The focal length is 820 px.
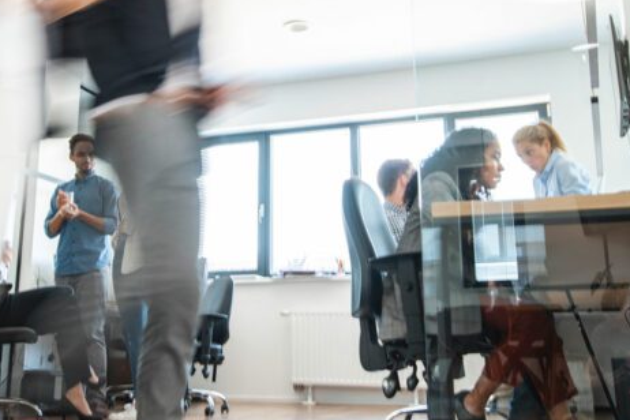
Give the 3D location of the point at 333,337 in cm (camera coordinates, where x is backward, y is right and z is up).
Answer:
(-630, 12, -95)

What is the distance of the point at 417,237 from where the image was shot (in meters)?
2.29

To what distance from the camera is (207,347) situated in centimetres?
505

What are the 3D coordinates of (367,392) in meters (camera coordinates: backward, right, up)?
(-6.18, 0.37, -1.32)

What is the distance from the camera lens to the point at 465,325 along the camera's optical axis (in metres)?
2.00

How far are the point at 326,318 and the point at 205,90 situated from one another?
4898 millimetres

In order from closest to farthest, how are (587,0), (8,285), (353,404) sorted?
(587,0), (8,285), (353,404)

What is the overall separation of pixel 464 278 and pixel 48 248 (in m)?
5.15

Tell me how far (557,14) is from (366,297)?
1161mm

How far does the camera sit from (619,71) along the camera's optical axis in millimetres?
2869

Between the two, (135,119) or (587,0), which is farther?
(587,0)

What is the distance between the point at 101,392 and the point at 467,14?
2.95 metres

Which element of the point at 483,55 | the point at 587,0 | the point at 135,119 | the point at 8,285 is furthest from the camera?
the point at 8,285

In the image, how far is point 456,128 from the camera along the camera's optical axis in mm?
2097

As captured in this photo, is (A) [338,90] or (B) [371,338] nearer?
(B) [371,338]

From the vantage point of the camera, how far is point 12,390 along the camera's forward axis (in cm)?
494

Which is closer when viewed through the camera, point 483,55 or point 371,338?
point 483,55

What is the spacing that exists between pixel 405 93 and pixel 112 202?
3301 mm

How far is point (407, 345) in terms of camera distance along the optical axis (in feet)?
8.51

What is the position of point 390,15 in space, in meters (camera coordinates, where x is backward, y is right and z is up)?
(-5.76, 0.52, 1.37)

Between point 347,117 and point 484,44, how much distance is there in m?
5.20

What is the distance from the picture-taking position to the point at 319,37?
6.12m

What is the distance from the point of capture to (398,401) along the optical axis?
20.1 feet
